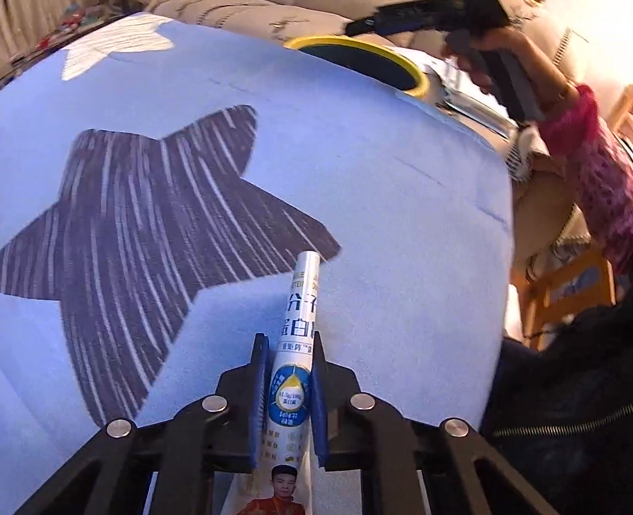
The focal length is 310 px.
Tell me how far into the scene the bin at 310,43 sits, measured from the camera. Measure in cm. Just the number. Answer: 44.8
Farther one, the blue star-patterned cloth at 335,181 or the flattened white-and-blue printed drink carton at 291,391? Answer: blue star-patterned cloth
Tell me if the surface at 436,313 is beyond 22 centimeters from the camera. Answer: No
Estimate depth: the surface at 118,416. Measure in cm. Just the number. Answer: 9.9
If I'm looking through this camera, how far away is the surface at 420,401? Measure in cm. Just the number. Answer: 13.0
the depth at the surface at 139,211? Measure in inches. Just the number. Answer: 6.0
